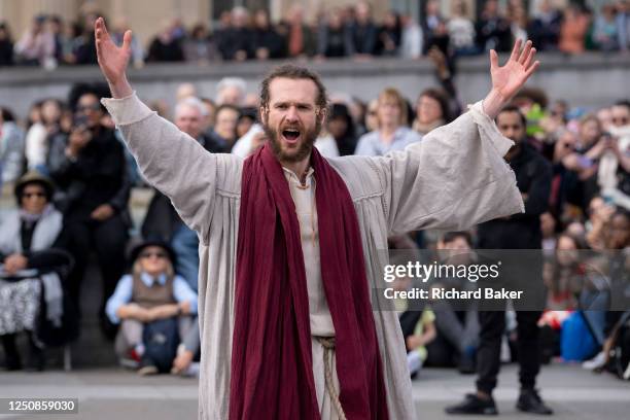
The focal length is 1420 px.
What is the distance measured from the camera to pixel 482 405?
9.26m

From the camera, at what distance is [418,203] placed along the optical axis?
5.80 meters

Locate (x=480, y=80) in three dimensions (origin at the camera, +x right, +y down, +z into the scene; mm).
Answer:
(2368, -1851, 20359)

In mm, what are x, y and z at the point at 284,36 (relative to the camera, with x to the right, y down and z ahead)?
(-468, -2671, 21875)

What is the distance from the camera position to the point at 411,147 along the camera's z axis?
5855mm

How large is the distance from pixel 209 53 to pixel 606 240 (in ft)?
40.7

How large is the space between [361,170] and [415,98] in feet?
48.5

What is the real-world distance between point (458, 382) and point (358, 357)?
17.3 ft

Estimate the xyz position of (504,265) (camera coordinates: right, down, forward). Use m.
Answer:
(0.94, 0.27, 7.05)

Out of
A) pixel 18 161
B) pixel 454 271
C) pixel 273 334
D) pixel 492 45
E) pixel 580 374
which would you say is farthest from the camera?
pixel 492 45

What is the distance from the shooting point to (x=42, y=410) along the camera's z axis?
871cm

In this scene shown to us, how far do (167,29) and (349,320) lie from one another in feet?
62.0

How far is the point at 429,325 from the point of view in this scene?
11047 millimetres

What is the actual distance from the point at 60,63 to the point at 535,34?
24.3 feet

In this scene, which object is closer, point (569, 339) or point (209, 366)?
point (209, 366)

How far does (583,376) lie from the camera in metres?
10.7

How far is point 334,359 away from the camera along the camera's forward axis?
546cm

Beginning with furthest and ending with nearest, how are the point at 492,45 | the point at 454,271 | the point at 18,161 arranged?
the point at 492,45
the point at 18,161
the point at 454,271

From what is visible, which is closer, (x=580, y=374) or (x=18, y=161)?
(x=580, y=374)

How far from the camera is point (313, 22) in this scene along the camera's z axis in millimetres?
23141

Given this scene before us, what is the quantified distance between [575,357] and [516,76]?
601 centimetres

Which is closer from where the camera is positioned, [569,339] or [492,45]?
[569,339]

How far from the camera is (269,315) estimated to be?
5.36 metres
